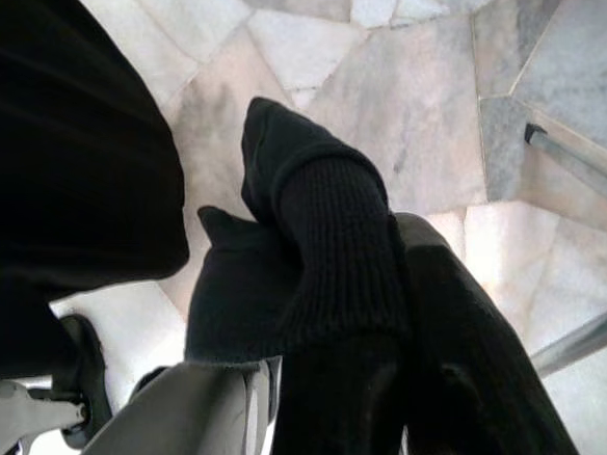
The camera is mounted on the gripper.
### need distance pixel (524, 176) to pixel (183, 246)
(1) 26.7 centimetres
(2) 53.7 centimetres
2

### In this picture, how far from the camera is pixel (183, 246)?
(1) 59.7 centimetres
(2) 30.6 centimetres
1

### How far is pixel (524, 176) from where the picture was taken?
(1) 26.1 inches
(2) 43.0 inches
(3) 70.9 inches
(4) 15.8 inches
1

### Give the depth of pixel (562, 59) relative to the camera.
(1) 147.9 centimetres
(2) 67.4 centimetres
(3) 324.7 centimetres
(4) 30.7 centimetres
2

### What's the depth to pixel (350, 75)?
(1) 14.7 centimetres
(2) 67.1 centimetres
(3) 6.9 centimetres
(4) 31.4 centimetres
2

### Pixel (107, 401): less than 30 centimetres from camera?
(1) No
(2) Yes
1

